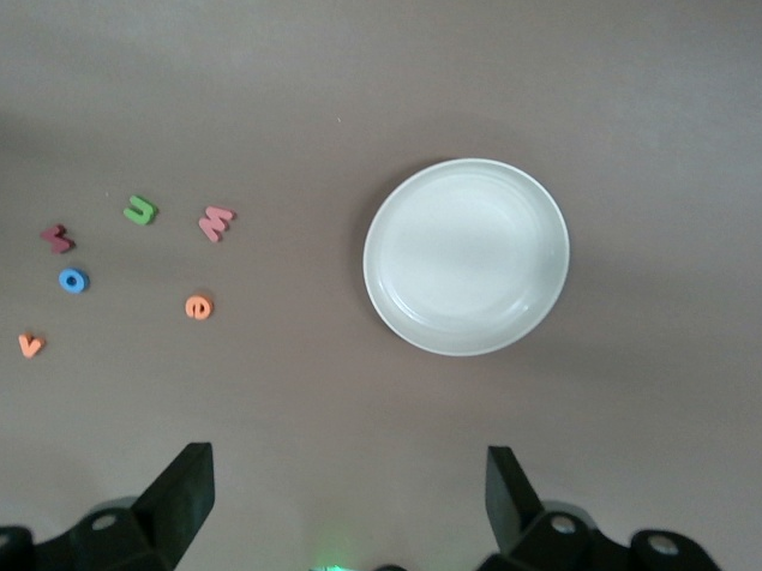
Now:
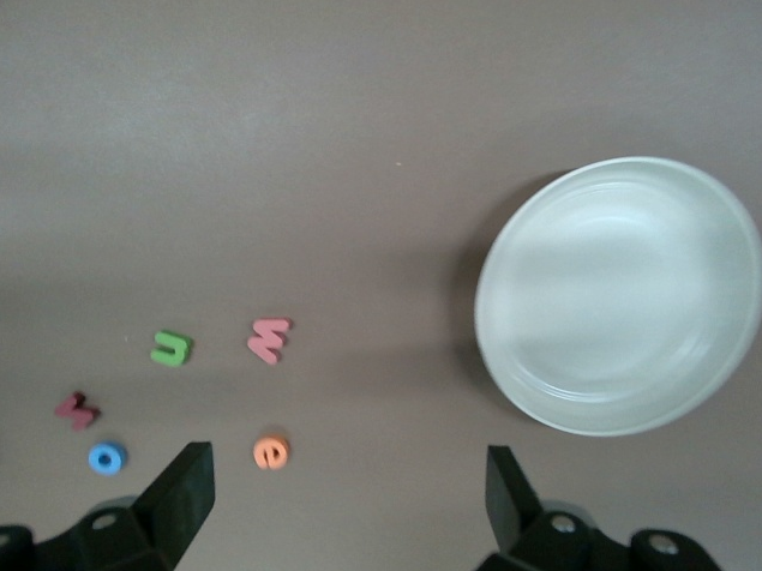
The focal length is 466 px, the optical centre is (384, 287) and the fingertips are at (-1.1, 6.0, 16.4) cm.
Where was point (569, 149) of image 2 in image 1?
[461, 143]
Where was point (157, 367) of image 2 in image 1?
[127, 222]
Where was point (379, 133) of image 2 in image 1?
[330, 93]
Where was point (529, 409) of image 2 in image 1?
[392, 324]
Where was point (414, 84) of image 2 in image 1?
[363, 64]
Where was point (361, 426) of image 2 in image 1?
[270, 305]
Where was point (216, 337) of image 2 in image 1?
[176, 211]
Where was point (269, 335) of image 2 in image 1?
[216, 220]
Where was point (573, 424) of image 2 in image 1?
[422, 341]
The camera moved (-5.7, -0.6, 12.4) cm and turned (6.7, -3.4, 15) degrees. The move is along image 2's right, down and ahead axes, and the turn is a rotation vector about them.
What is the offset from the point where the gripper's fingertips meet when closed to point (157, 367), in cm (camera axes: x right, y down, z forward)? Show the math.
Same point in image 1: (127, 222)
Lens distortion: small
Without the rotation = (127, 222) rotated by (-6.7, 3.4, -15) degrees = (161, 340)
Shift in y = 340 - 367 = -27 px
Pixels from centre = 340 - 287 = 53 px
Depth = (focal length · move down - pixels from centre · move ahead) / shift = (466 · (-0.6) - 53 · 12.4) / (-27) = (-279.6 - 657.2) / (-27) = -936.8 / (-27) = 34.7 cm
Right of the camera = (x - centre x) · depth / focal length = (157 - 384) · 34.7 / 466 = -16.9 cm
Down from the camera = (y - centre y) · depth / focal length = (367 - 287) · 34.7 / 466 = 6.0 cm
Offset = (right, down, depth) - fingertips = (-16.9, 6.0, 34.7) - (-1.1, 6.0, 16.4) = (-15.8, 0.0, 18.3) cm
Between the fingers? no
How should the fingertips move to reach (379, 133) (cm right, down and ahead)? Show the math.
Same point in image 1: (330, 93)
Lens distortion: small
Without the rotation = (330, 93) rotated by (-6.7, 3.4, -15) degrees = (320, 171)
Shift in x = 320 - 379 = -59 px
Pixels from centre = 320 - 384 = -64 px
Depth = (focal length · move right - pixels from centre · move ahead) / shift = (466 · (-5.7) - (-64) · 12.4) / (-59) = (-2656.2 - (-793.6)) / (-59) = -1862.6 / (-59) = 31.6 cm
Right of the camera = (x - centre x) · depth / focal length = (379 - 384) · 31.6 / 466 = -0.3 cm
Down from the camera = (y - centre y) · depth / focal length = (133 - 287) · 31.6 / 466 = -10.4 cm
Offset = (right, down, depth) - fingertips = (-0.3, -10.4, 31.6) - (-1.1, 6.0, 16.4) = (0.8, -16.4, 15.2) cm
Between the fingers? no
